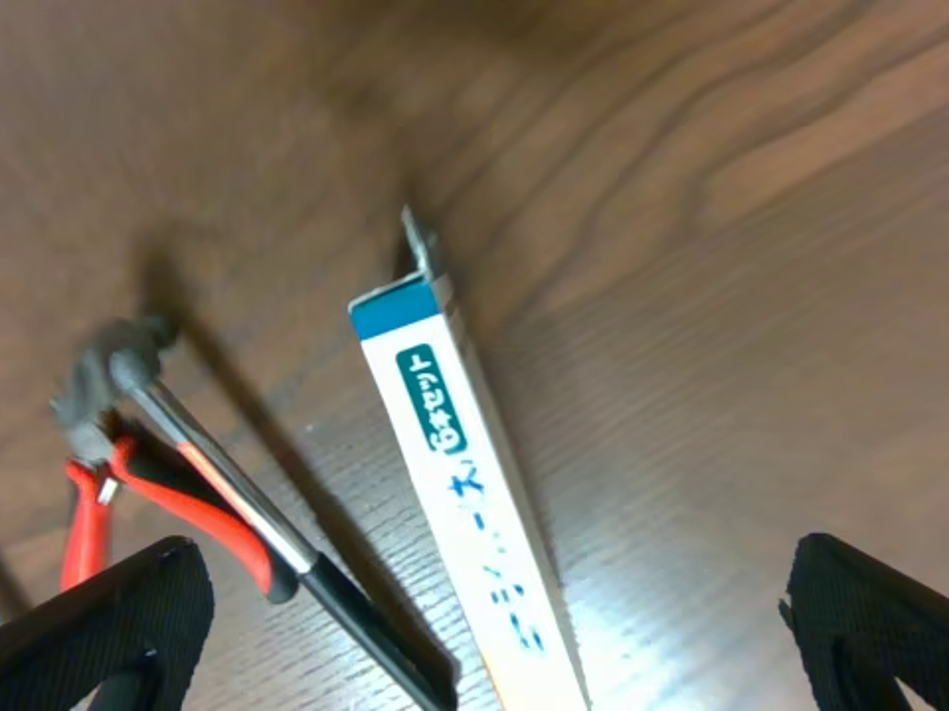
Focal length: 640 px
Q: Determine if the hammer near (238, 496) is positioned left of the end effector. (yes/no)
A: yes
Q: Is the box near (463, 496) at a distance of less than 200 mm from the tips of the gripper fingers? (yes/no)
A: yes
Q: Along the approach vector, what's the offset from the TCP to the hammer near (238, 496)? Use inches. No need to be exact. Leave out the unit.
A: 4
